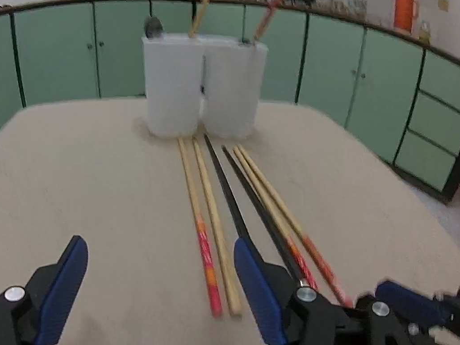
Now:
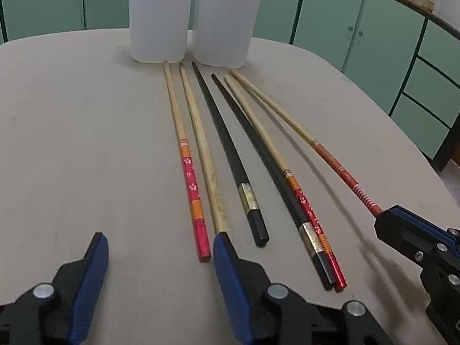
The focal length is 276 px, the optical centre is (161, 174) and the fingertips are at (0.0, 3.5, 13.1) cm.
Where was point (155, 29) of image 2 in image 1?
[171, 105]
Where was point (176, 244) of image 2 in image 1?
[194, 306]
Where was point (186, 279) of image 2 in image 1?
[201, 333]
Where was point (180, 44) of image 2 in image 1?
[193, 117]
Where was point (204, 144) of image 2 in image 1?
[217, 219]
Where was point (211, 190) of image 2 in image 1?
[223, 260]
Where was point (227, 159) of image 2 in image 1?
[237, 232]
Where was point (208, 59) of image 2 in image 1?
[218, 129]
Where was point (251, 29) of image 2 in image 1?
[257, 98]
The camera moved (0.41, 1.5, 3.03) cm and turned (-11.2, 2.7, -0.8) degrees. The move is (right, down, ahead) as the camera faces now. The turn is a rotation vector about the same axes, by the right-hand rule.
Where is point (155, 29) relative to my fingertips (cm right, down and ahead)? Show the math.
Same point in image 1: (171, 105)
Lens distortion: too large to triangulate
Depth ≈ 27.1 cm
Right of the camera ≈ -0.6 cm
Down from the camera ≈ -15.7 cm
From the fingertips = (right, down, depth) − fingertips = (-0.6, -15.7, 27.1) − (0.0, 3.5, 13.1) = (-0.6, -19.2, 14.0) cm
Between the fingers? no
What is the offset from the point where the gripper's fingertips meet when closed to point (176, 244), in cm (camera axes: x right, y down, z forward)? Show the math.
Same point in image 1: (194, 306)
Lens distortion: too large to triangulate
Depth ≈ 13.5 cm
Right of the camera = (x − centre x) × depth ÷ focal length = (176 − 161) × 13.5 ÷ 276 = 0.7 cm
Down from the camera = (y − centre y) × depth ÷ focal length = (244 − 174) × 13.5 ÷ 276 = 3.4 cm
From the fingertips = (right, down, depth) − fingertips = (0.7, 3.4, 13.5) − (0.0, 3.5, 13.1) = (0.7, -0.1, 0.4) cm
Between the fingers? yes
